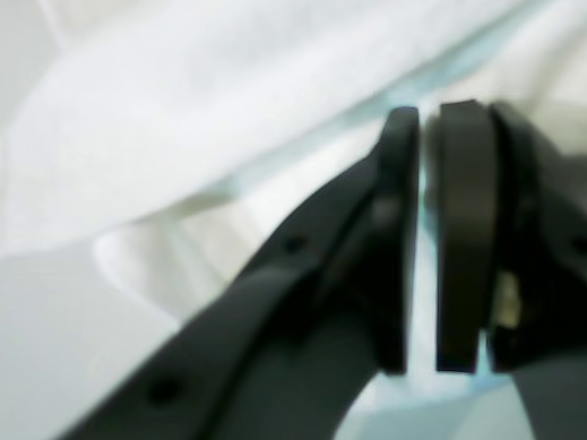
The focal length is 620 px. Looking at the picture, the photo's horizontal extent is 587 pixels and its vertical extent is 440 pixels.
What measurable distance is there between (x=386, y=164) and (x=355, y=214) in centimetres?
1.0

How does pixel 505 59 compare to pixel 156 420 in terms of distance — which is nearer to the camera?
pixel 156 420

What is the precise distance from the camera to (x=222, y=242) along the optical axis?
0.166m

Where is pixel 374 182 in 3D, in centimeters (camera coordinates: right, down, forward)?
(1.3, -0.6, 9.6)

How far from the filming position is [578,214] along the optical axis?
3.35 inches

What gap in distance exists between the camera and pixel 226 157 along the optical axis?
0.493ft

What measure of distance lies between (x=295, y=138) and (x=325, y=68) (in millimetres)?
19

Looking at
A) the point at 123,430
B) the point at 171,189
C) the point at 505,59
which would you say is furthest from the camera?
the point at 171,189

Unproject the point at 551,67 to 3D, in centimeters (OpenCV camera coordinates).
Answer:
(4.6, -2.8, 10.4)

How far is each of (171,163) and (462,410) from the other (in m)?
0.091

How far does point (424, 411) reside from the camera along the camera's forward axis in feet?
0.481

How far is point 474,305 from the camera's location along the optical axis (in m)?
0.089

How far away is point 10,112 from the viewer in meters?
0.229

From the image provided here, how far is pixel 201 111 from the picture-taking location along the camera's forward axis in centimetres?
14.9

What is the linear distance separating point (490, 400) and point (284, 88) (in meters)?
0.083

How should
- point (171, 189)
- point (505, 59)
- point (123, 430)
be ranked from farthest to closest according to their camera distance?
point (171, 189) > point (505, 59) > point (123, 430)

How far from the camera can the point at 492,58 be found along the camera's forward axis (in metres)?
0.110

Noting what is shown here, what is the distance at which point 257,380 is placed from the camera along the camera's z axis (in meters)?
0.072

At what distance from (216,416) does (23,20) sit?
7.03 inches

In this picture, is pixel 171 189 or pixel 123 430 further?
pixel 171 189

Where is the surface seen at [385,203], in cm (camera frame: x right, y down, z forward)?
(1.4, -0.3, 9.2)

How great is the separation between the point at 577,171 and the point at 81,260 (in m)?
0.175
